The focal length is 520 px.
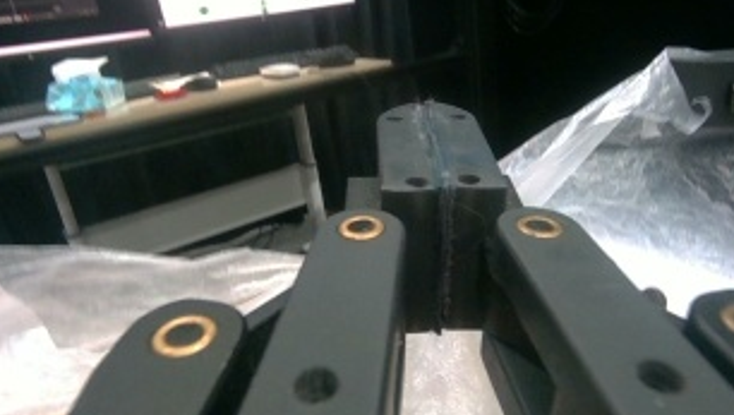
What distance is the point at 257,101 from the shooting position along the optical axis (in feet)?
3.762

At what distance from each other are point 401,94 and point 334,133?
1.568ft

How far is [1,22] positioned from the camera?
126.3 centimetres

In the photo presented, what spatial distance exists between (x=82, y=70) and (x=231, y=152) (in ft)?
2.717

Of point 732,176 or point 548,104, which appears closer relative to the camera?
point 732,176

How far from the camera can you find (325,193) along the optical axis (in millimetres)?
1921

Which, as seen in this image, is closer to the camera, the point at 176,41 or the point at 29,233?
the point at 29,233

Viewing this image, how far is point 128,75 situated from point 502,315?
1.788 meters

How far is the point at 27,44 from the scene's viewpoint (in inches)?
51.36

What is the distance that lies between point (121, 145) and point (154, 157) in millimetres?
898

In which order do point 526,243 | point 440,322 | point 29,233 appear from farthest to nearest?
point 29,233, point 440,322, point 526,243

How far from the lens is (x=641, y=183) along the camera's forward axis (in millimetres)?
193

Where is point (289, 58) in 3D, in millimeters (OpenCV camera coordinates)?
(-231, -445, 1550)

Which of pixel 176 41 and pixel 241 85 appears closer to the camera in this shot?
pixel 241 85

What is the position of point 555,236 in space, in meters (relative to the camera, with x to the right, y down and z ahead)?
(0.028, 0.004, 0.077)

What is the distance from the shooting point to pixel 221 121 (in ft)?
3.614

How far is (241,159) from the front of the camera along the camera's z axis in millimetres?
2012

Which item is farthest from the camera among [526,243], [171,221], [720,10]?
[171,221]

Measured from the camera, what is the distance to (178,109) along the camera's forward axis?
3.582 feet

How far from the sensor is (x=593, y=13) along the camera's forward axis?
119.0 centimetres

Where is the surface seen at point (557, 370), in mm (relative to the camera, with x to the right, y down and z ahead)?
(22, 19, 61)

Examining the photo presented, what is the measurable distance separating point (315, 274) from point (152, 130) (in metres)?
1.035

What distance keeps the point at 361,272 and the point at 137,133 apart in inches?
40.66
